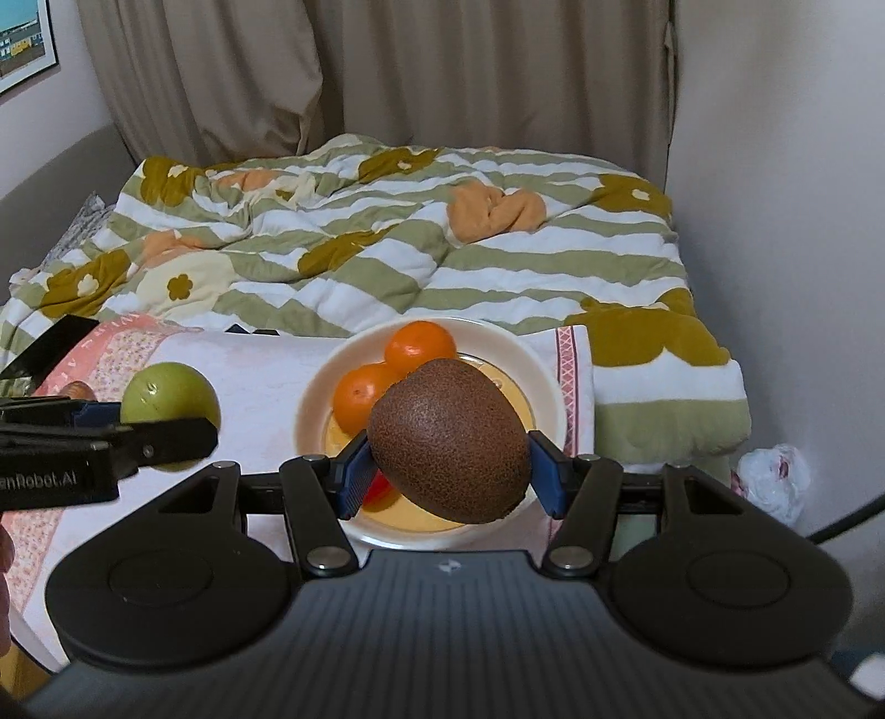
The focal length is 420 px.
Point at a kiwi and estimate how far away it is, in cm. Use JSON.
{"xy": [447, 438], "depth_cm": 11.8}
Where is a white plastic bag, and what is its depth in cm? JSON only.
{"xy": [772, 480], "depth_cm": 47.0}
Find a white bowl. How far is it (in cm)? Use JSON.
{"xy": [480, 340], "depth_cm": 34.4}
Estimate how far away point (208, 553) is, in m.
0.05
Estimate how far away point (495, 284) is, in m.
0.73
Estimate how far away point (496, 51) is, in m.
1.03
